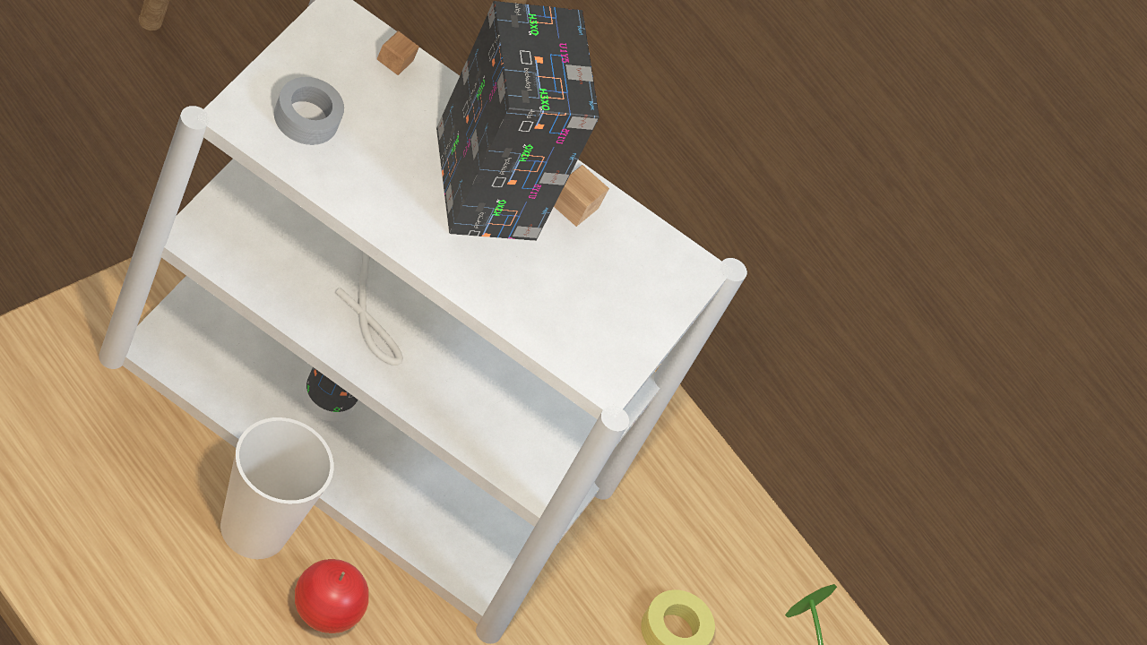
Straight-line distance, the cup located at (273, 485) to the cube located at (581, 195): 0.4 m.
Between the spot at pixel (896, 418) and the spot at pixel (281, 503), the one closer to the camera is the spot at pixel (281, 503).
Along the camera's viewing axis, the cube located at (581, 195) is 2.4 m out.
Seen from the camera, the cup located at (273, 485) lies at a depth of 2.6 m.
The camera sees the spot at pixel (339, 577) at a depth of 2.5 m.
